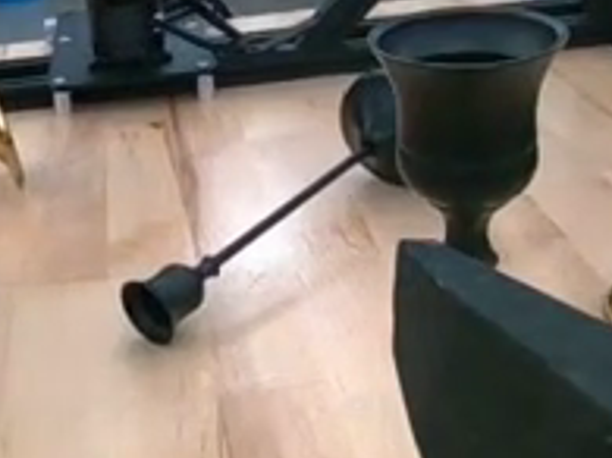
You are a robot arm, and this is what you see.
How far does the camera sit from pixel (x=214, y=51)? Roughly 0.760 meters
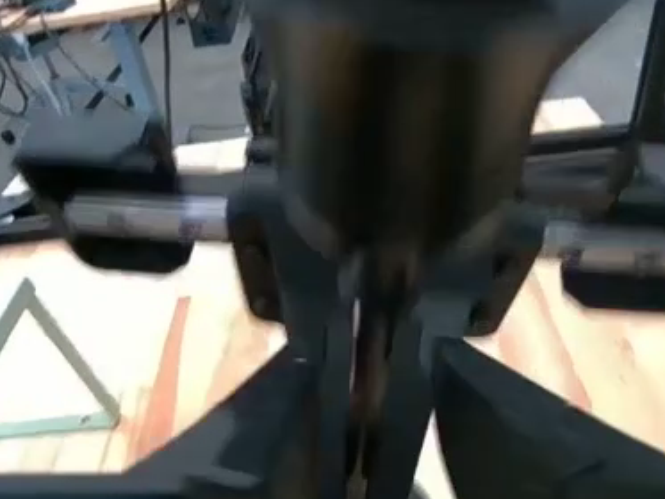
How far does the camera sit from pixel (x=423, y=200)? Roughly 0.075 meters
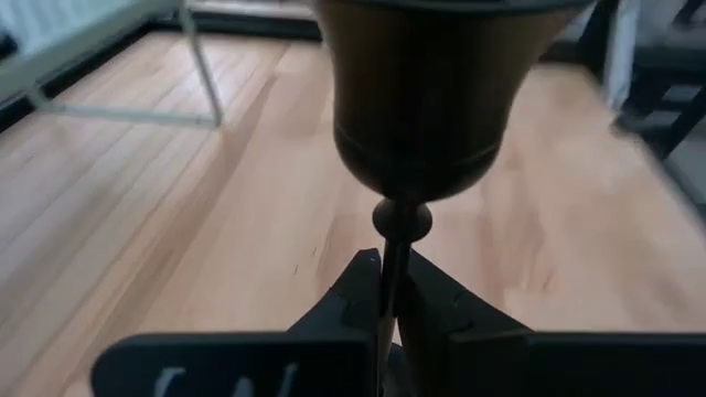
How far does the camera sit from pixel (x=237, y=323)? Roughly 0.244 meters
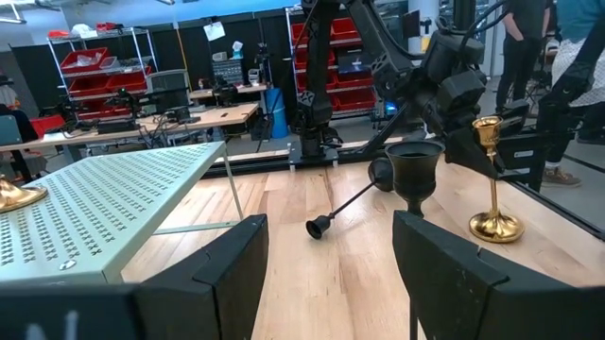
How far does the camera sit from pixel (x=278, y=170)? Roughly 0.767 meters
